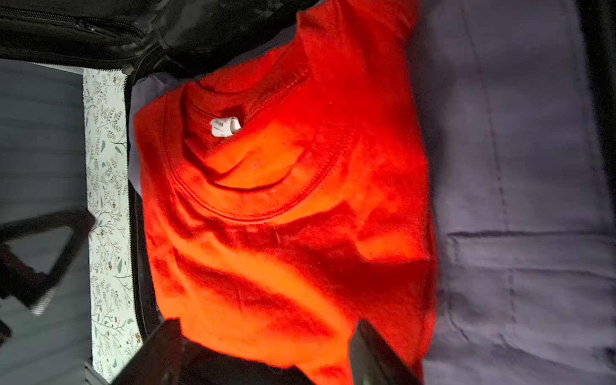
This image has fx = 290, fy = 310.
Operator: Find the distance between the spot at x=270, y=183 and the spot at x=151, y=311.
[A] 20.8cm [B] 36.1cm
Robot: A
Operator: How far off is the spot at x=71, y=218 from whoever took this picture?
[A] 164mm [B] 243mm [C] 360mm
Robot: A
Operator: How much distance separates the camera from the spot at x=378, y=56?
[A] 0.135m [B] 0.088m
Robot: A
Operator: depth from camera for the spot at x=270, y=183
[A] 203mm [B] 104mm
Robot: A
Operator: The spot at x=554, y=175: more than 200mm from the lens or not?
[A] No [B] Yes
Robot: A
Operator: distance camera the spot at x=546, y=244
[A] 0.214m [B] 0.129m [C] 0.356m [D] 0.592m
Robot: B
